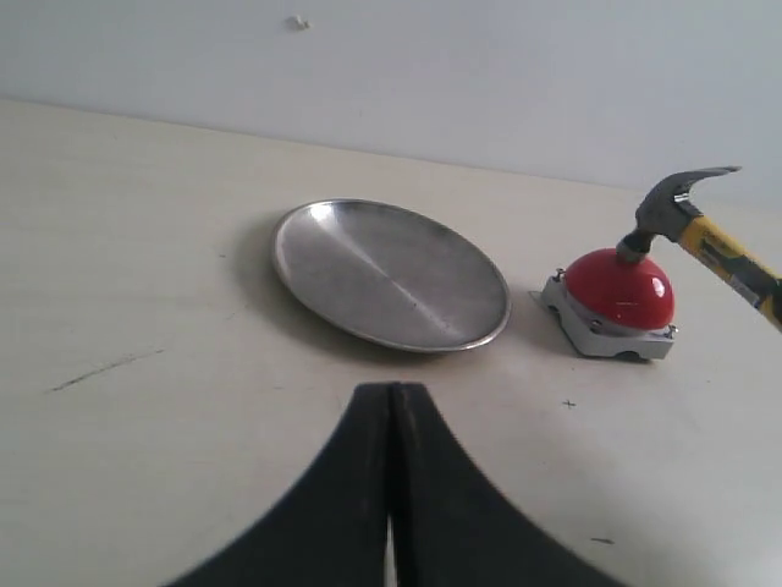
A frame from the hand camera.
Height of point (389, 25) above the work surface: 143 millimetres
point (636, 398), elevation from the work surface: 0 millimetres
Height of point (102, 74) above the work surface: 36 millimetres
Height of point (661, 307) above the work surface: 50 millimetres
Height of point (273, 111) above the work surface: 29 millimetres
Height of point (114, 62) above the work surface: 51 millimetres
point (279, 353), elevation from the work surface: 0 millimetres
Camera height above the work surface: 273 millimetres
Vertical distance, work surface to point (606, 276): 57 millimetres
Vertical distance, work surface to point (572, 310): 22 millimetres
